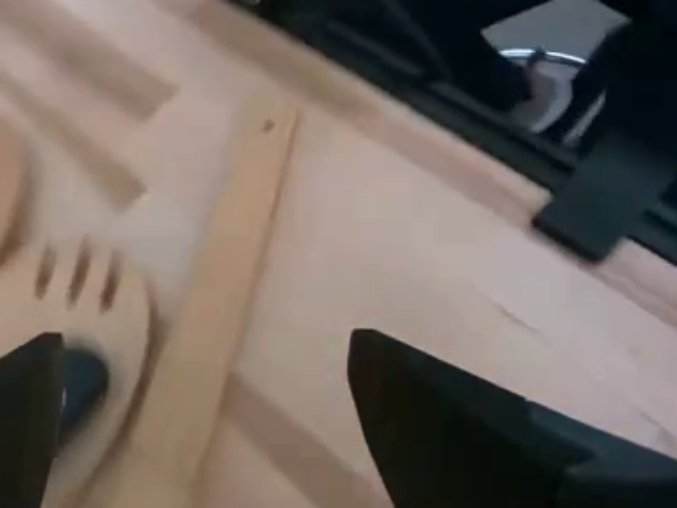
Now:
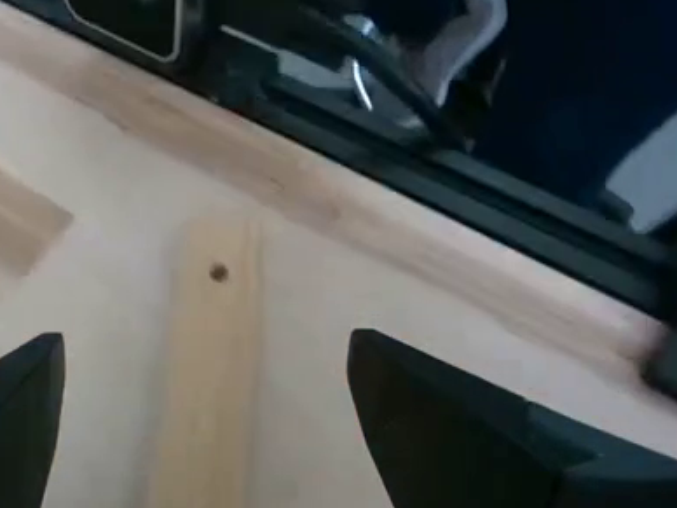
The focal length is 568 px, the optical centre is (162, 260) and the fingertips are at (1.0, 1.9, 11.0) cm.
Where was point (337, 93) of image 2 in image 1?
[370, 35]
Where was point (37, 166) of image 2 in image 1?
[157, 58]
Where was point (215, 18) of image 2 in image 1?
out of view
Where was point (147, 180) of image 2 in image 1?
[230, 74]
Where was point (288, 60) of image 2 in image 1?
[338, 8]
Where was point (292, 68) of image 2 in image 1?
[340, 14]
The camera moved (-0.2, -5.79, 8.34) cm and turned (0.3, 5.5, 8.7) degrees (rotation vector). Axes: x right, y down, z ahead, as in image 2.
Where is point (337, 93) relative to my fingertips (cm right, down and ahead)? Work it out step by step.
Match in image 1: (370, 35)
Lens distortion: small
Without the rotation = (370, 35) rotated by (-0.3, -5.5, -8.7) degrees = (275, 20)
Shift in y = 20 - 93 = -73 px
Pixels from centre = 20 - 260 = -240 px
Depth = (focal length * move down - pixels from centre * move ahead) / shift = (568 * (-5.79) - (-240) * 8.34) / (-73) = (-3288.72 - (-2001.6)) / (-73) = -1287.12 / (-73) = 17.6 cm
Right of the camera = (x - centre x) * depth / focal length = (337 - 162) * 17.6 / 568 = 5.4 cm
Down from the camera = (y - centre y) * depth / focal length = (93 - 260) * 17.6 / 568 = -5.2 cm
From the fingertips = (right, down, depth) - fingertips = (5.4, -5.2, 17.6) - (1.0, 1.9, 11.0) = (4.4, -7.1, 6.6) cm
Is that point where the fingertips would close? no
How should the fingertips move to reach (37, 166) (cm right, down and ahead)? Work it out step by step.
Match in image 1: (157, 58)
Lens distortion: small
Without the rotation = (157, 58) rotated by (-0.3, -5.5, -8.7) degrees = (72, 67)
Shift in y = 67 - 166 = -99 px
Pixels from centre = 67 - 260 = -193 px
Depth = (focal length * move down - pixels from centre * move ahead) / shift = (568 * (-5.79) - (-193) * 8.34) / (-99) = (-3288.72 - (-1609.62)) / (-99) = -1679.1 / (-99) = 17.0 cm
Right of the camera = (x - centre x) * depth / focal length = (37 - 162) * 17.0 / 568 = -3.7 cm
Down from the camera = (y - centre y) * depth / focal length = (166 - 260) * 17.0 / 568 = -2.8 cm
From the fingertips = (right, down, depth) - fingertips = (-3.7, -2.8, 17.0) - (1.0, 1.9, 11.0) = (-4.7, -4.7, 6.0) cm
Is that point where the fingertips would close? no
